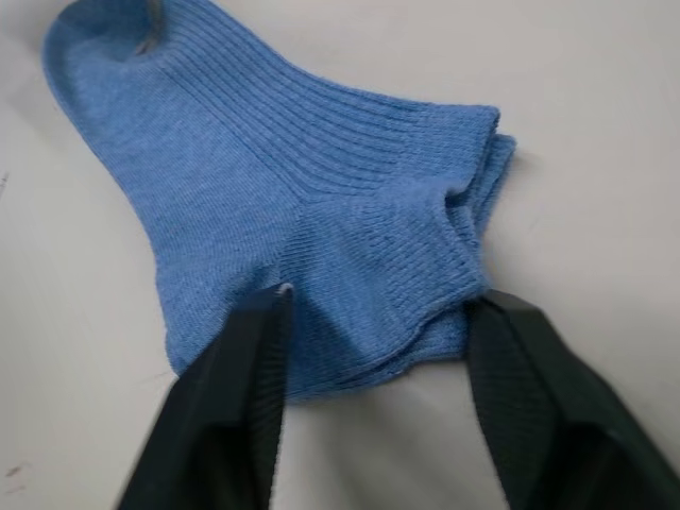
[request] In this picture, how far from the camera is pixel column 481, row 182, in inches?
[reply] 4.1 in
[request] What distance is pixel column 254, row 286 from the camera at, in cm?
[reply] 10.5 cm
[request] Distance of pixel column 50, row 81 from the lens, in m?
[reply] 0.177 m
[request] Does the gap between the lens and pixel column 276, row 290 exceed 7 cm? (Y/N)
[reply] Y
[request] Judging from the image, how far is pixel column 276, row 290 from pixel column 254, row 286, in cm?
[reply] 1.5 cm
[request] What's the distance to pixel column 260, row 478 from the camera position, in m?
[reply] 0.063 m
